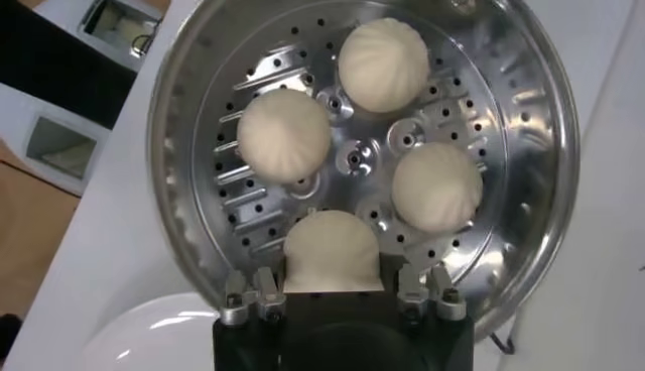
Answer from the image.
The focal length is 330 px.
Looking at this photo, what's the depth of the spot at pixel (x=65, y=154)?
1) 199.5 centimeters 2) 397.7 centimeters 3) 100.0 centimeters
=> 3) 100.0 centimeters
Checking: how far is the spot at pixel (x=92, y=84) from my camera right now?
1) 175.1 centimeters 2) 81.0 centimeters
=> 2) 81.0 centimeters
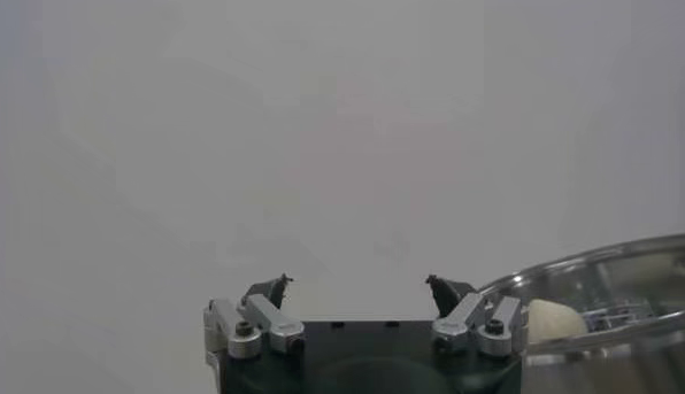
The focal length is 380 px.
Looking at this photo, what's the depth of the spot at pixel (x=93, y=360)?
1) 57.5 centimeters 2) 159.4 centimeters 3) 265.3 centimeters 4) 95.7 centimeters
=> 1) 57.5 centimeters
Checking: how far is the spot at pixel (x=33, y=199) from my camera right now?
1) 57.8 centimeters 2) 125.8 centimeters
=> 1) 57.8 centimeters
